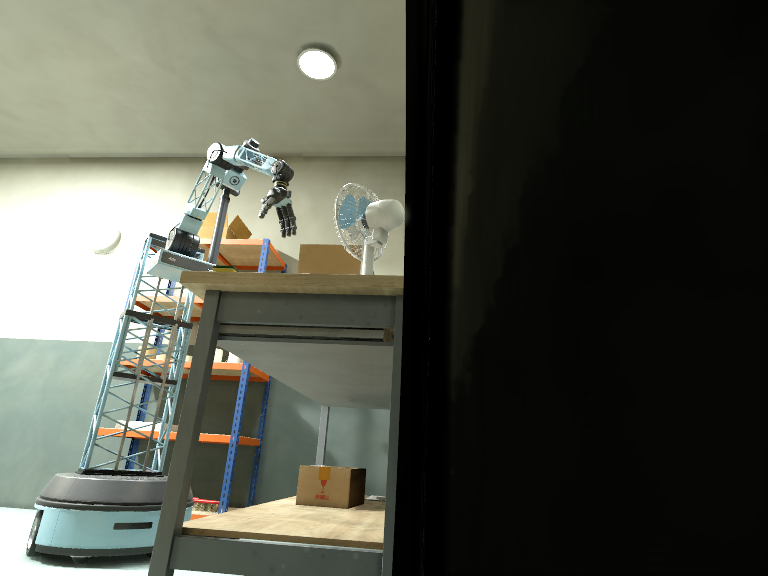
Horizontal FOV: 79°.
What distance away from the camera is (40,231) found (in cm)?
388.9

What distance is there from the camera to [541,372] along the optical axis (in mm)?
420

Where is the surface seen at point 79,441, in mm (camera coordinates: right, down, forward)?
(-2111, 1064, 3234)

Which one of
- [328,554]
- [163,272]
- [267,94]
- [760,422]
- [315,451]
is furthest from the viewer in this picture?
[267,94]

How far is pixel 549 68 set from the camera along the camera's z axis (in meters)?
0.417

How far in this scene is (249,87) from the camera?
3230 mm

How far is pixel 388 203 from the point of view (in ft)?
4.756

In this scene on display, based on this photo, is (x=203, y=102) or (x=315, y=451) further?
(x=203, y=102)

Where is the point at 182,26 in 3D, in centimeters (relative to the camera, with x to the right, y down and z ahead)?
(-120.8, -156.7, 279.6)

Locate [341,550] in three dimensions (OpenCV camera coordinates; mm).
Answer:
(-99, 611, 1086)

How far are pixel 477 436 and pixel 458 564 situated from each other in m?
0.677

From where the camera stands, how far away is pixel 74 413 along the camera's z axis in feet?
10.853

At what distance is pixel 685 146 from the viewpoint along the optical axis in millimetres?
188

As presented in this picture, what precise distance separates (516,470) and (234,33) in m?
3.071

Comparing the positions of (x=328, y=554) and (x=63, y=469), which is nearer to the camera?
(x=328, y=554)

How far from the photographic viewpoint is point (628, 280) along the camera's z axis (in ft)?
0.786

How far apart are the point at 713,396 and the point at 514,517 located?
0.428 meters

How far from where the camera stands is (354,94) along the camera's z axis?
3.234 meters

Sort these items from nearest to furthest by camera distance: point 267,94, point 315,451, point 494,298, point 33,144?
point 494,298 → point 315,451 → point 267,94 → point 33,144

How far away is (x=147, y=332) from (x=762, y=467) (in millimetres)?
2560

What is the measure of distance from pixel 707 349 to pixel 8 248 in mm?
4908

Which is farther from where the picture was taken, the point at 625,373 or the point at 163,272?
the point at 163,272

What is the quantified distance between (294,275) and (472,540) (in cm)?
77.4
